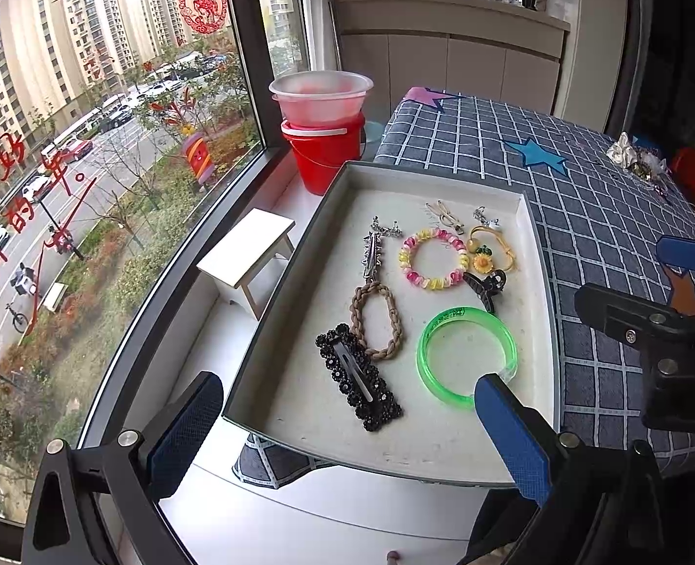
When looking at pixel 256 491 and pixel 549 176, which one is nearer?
pixel 549 176

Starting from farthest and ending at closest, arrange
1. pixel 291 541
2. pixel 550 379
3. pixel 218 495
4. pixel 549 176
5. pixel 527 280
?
pixel 218 495
pixel 291 541
pixel 549 176
pixel 527 280
pixel 550 379

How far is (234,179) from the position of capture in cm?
108.4

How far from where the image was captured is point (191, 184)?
864mm

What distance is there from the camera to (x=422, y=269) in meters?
0.261

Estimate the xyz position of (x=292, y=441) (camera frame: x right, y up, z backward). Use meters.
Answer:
(-0.037, -0.107, -0.182)

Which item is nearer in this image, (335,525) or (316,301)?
(316,301)

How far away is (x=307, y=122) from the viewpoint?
99.5 centimetres

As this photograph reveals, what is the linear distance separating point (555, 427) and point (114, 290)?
913 millimetres

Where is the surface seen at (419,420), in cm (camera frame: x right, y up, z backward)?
(4.9, -9.2, -18.3)

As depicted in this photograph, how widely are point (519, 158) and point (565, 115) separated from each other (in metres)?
1.181

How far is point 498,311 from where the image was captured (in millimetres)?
230

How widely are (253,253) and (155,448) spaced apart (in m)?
0.802

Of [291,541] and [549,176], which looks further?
[291,541]

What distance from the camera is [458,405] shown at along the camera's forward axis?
0.608 feet

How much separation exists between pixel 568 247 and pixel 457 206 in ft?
0.462

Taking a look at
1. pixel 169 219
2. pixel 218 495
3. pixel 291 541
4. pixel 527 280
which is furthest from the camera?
pixel 169 219

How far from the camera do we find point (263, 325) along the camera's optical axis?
203 mm

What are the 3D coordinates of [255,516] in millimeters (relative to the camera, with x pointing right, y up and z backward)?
(-225, -567, -544)

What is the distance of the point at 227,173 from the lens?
1.033 m

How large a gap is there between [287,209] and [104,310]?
0.845 m

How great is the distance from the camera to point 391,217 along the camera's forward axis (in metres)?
0.309

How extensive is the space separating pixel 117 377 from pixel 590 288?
922 millimetres
